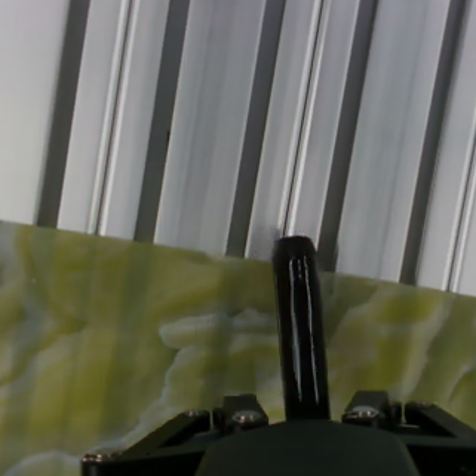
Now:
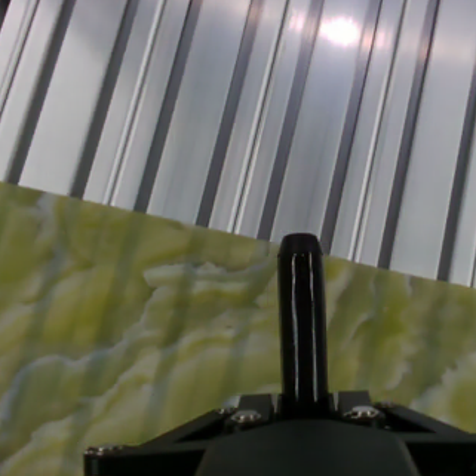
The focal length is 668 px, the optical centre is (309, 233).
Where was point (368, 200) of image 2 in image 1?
[470, 202]
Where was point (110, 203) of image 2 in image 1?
[98, 232]
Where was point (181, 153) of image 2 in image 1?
[196, 147]
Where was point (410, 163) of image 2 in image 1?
out of view
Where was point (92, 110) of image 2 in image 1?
[54, 85]
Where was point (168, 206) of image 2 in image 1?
[183, 232]
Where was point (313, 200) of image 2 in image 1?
[392, 207]
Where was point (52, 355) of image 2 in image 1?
[45, 451]
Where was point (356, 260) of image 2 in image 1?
[453, 289]
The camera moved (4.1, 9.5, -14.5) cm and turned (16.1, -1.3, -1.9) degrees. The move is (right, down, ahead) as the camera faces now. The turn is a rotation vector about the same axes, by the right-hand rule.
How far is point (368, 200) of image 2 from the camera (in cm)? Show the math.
In image 1: (470, 202)
Lens distortion: small
With the camera's turn undone = (470, 202) rotated by (-16.1, 1.3, 1.9) degrees = (489, 399)
Disparity in y = 399 - 200 = 199 px
Pixels from centre = 399 - 233 = 166 px
Depth = (focal length · move down - pixels from centre · move ahead) / disparity = (668 · 9.5 - 166 · (-14.5)) / 199 = (6346 - (-2407)) / 199 = 8753 / 199 = 44.0 cm
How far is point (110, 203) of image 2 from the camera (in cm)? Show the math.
In image 1: (98, 232)
Lens distortion: small
With the camera's turn undone = (98, 232) rotated by (-16.1, 1.3, 1.9) degrees = (104, 417)
Disparity in y = 417 - 203 = 214 px
Pixels from centre = 417 - 233 = 184 px
Depth = (focal length · move down - pixels from centre · move ahead) / disparity = (668 · 9.5 - 184 · (-14.5)) / 214 = (6346 - (-2668)) / 214 = 9014 / 214 = 42.1 cm
